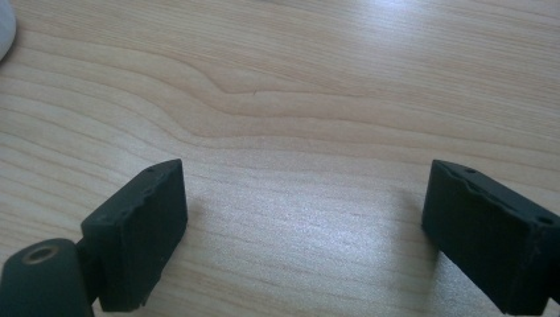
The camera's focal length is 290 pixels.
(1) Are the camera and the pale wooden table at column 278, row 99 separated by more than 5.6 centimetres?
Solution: Yep
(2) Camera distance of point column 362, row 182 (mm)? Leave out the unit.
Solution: 111
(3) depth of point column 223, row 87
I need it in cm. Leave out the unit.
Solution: 13
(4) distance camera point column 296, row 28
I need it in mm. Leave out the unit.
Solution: 151
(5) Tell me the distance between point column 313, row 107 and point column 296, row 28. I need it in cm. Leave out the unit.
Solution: 5
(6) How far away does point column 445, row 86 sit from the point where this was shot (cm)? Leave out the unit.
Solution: 13
